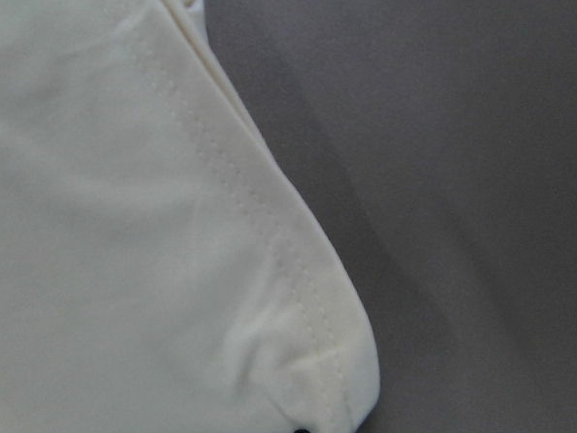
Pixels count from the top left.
distance camera to the stitched hem near (261, 235)	14 centimetres
true distance point (389, 81) to point (247, 190)	6 centimetres
d(point (302, 316), the stitched hem near (261, 235))	3 centimetres
point (470, 246) camera distance	15 centimetres
